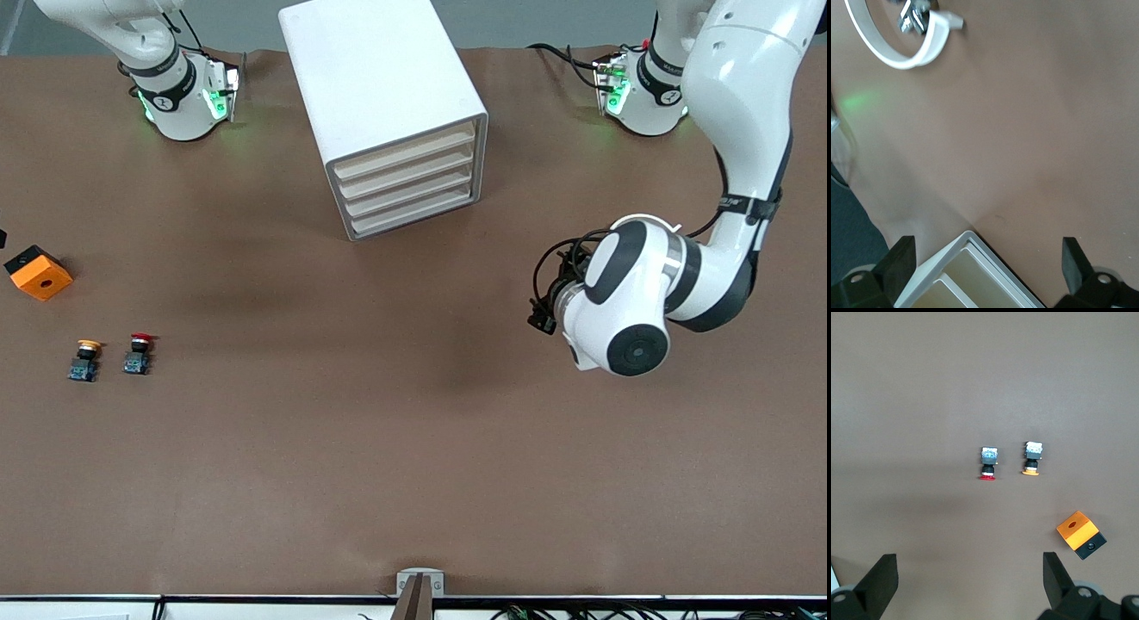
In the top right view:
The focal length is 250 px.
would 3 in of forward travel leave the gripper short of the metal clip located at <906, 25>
yes
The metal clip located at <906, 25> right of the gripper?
no
